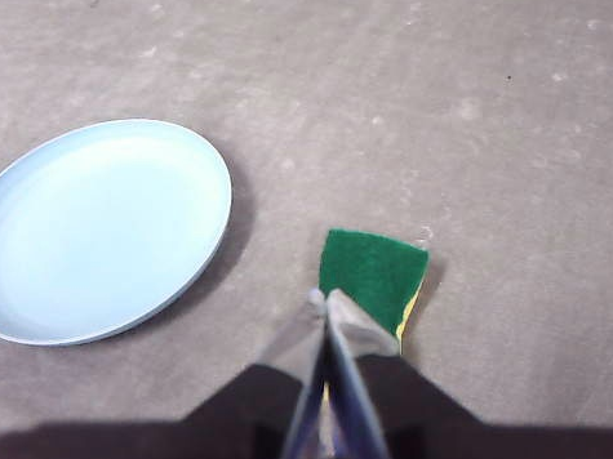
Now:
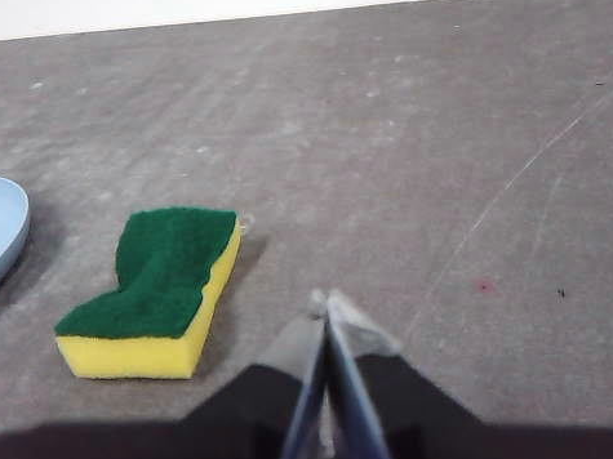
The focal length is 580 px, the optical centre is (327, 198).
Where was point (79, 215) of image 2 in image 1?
[266, 185]
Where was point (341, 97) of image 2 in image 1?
[524, 74]
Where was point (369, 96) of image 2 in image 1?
[555, 79]
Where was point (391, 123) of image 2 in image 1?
[578, 129]
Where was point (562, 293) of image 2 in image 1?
out of view
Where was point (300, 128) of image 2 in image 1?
[477, 113]
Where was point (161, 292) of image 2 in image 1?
hidden
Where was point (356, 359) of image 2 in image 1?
on the gripper
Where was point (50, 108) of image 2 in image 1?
[218, 19]
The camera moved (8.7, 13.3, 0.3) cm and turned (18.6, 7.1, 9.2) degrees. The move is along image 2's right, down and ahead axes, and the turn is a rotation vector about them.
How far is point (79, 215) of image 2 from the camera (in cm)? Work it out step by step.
Same point in image 1: (266, 185)
Lens distortion: small
Without the rotation = (266, 185) rotated by (-18.6, -7.1, -9.2) degrees = (201, 397)
Disparity in y = 397 − 215 = 182 px
Pixels from centre = 397 − 198 = 199 px
Depth = (focal length × move down − pixels from centre × move ahead) ÷ disparity = (580 × 13.3 − 199 × 0.3) ÷ 182 = (7714 − 59.7) ÷ 182 = 7654.3 ÷ 182 = 42.1 cm
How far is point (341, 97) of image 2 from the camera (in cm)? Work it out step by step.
Same point in image 1: (524, 74)
Lens distortion: small
Without the rotation = (524, 74) rotated by (-18.6, -7.1, -9.2) degrees = (437, 242)
Disparity in y = 242 − 97 = 145 px
Pixels from centre = 242 − 198 = 44 px
Depth = (focal length × move down − pixels from centre × move ahead) ÷ disparity = (580 × 13.3 − 44 × 0.3) ÷ 145 = (7714 − 13.2) ÷ 145 = 7700.8 ÷ 145 = 53.1 cm
